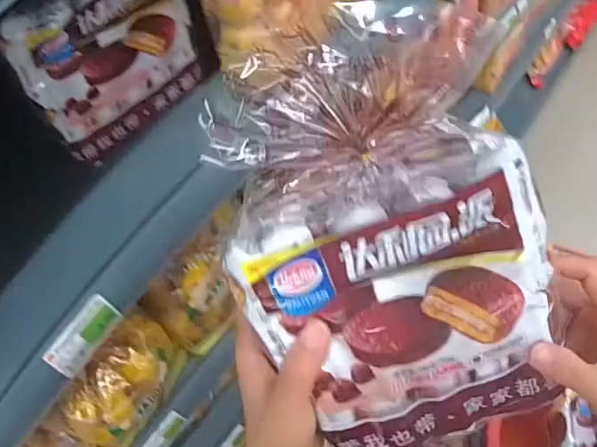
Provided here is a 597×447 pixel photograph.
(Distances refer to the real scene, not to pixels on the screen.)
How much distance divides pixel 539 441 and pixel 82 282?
0.597m

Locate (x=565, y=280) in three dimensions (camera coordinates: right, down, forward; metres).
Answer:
(0.167, 0.039, 0.312)

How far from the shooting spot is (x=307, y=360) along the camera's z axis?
0.284 m

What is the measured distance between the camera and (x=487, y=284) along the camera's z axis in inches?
10.60

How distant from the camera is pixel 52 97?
425 millimetres

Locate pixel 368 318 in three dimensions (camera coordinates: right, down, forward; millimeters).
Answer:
(35, 50, 278)

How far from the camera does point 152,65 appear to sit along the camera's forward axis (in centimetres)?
47.0

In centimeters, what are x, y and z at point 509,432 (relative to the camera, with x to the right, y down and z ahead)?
(28.6, 30.5, 69.1)

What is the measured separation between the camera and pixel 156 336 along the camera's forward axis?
0.577m

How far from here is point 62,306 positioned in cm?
44.0

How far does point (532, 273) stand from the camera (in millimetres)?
267

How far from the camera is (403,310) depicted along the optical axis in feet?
0.907

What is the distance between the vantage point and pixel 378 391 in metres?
0.293
